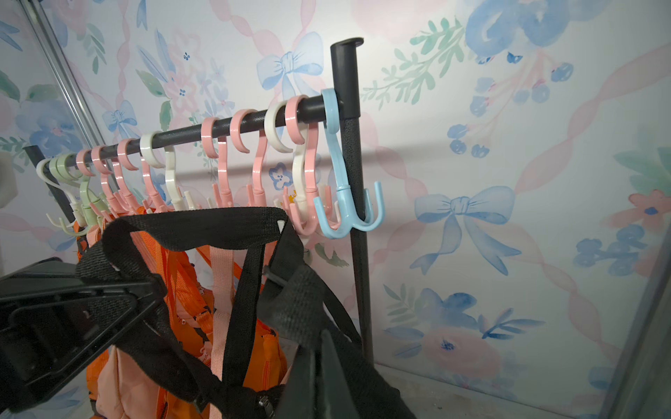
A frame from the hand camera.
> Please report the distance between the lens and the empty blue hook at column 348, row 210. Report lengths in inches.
8 inches
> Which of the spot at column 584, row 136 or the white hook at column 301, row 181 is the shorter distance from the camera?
The white hook at column 301, row 181
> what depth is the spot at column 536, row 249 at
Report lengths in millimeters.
374 millimeters
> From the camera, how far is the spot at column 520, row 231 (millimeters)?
374 millimeters
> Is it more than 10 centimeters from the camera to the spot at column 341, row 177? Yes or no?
Yes
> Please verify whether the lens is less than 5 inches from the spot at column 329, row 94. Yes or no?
No
